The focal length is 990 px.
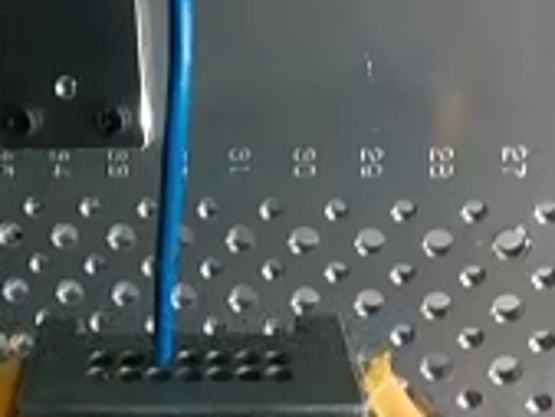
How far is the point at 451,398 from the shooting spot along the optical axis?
314mm

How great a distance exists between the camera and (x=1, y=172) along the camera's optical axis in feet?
1.052

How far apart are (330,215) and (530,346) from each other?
0.072 m

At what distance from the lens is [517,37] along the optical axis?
0.286 m

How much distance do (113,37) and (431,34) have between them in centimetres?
9.4

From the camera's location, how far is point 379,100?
0.971 ft

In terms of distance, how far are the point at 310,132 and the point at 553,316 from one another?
0.090 meters

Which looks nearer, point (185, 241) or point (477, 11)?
point (477, 11)

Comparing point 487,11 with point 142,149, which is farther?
point 142,149

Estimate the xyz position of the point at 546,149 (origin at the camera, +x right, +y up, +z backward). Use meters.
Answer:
(0.076, 0.016, -0.292)

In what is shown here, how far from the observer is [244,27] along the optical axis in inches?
11.70

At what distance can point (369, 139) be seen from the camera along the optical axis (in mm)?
299

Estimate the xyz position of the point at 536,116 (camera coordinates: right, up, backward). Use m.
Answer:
(0.072, 0.026, -0.290)

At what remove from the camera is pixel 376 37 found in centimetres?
29.2

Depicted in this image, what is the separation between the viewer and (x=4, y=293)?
13.06 inches

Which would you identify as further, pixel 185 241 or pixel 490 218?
pixel 185 241
